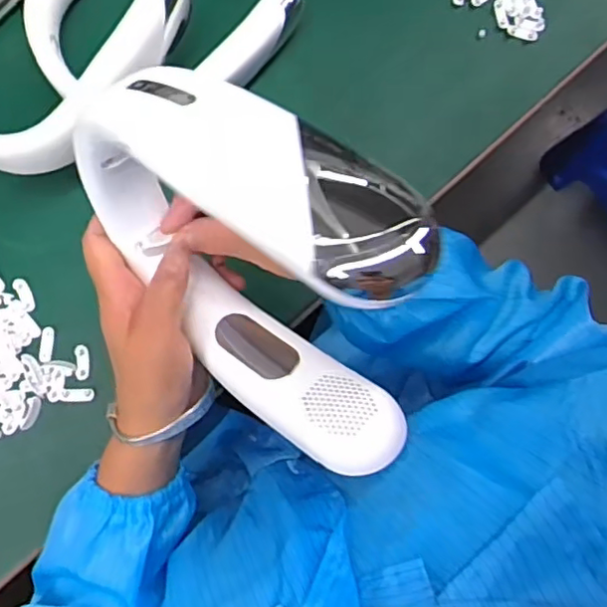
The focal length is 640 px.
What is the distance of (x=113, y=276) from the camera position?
375 millimetres

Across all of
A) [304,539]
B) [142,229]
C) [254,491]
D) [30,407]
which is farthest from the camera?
[30,407]

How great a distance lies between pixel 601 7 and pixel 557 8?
0.155 ft

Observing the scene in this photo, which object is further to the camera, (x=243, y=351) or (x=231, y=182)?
(x=243, y=351)

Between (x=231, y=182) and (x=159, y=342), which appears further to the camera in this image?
(x=159, y=342)

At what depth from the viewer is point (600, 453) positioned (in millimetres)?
301

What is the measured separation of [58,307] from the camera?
53.7 centimetres

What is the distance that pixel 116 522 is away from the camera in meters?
0.38

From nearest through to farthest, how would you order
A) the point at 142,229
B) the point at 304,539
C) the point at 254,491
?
the point at 304,539, the point at 142,229, the point at 254,491

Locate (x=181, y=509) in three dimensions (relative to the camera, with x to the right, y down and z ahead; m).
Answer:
(-0.080, 0.136, 0.421)

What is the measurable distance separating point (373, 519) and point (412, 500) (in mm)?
24

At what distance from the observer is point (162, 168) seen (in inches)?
10.16

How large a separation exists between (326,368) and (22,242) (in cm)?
33.3

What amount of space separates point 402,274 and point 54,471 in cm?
40.0

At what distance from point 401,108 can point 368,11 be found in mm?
103

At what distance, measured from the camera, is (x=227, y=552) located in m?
0.38

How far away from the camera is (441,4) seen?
62.8 centimetres

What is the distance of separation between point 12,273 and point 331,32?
0.38m

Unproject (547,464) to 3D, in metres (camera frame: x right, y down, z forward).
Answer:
(0.121, 0.080, 0.316)

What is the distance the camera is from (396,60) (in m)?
0.63

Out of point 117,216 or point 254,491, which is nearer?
point 117,216

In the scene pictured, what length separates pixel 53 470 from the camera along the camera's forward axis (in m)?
0.51

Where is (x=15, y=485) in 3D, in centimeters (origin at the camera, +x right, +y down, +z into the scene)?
(-23.1, 14.6, 51.2)
